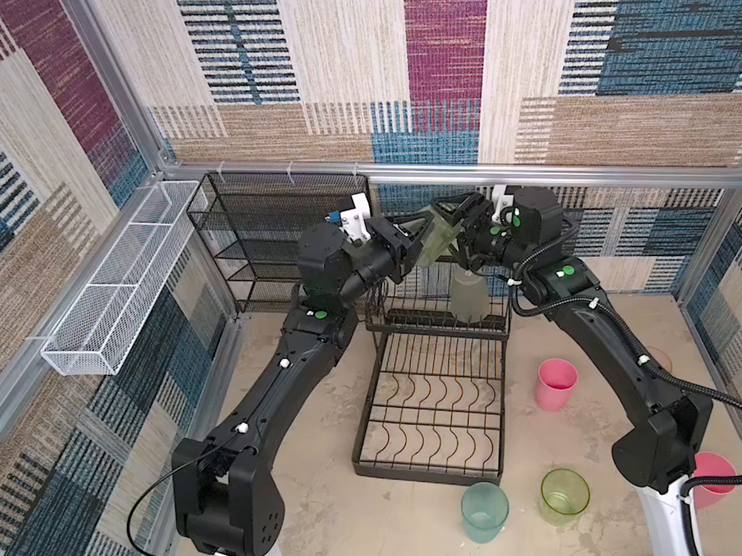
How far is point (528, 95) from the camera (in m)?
0.872
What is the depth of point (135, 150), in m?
0.896
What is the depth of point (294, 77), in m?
0.831
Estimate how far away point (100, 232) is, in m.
0.795
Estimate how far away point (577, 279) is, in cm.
63.1
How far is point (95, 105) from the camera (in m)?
0.787
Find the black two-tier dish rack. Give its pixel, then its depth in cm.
(433, 401), 101.5 cm
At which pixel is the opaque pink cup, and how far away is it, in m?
(555, 387), 0.934 m
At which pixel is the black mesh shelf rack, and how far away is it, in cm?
(246, 227), 108.5 cm
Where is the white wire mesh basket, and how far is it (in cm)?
(99, 329), 72.1 cm
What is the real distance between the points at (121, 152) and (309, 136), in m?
0.333
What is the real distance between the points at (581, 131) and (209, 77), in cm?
69.6
